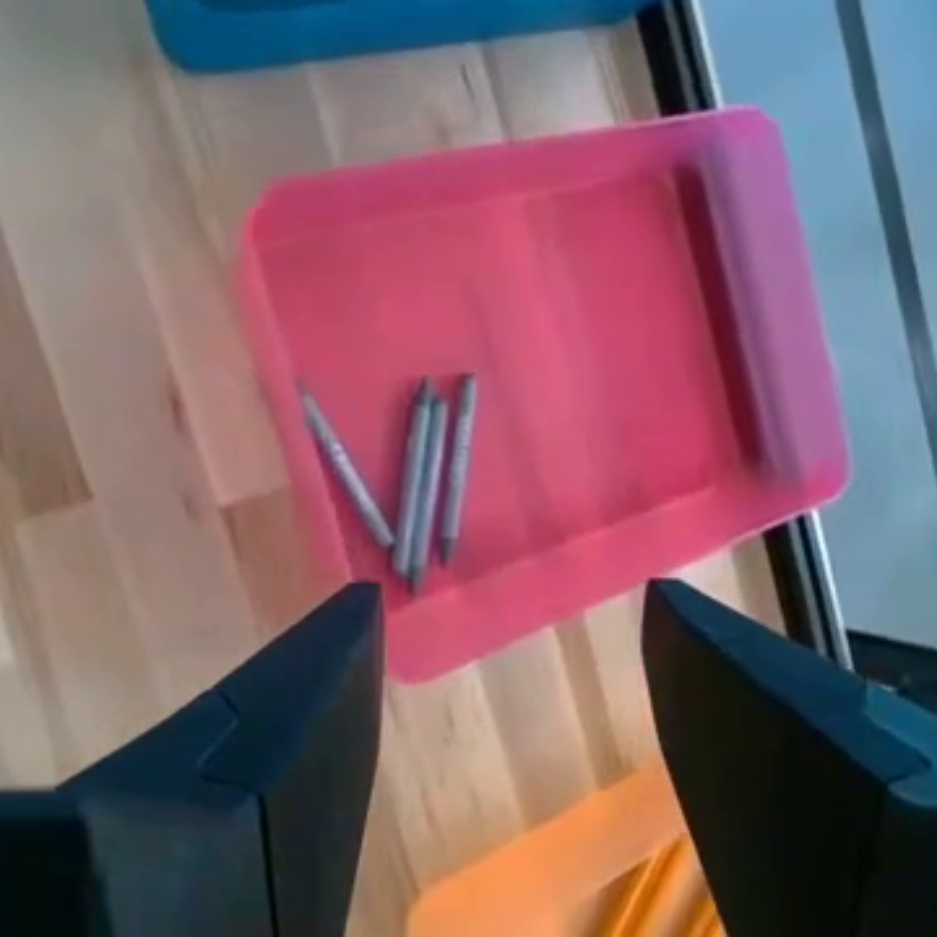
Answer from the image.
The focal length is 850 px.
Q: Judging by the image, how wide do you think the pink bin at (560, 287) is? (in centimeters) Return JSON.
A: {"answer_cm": 26.3}
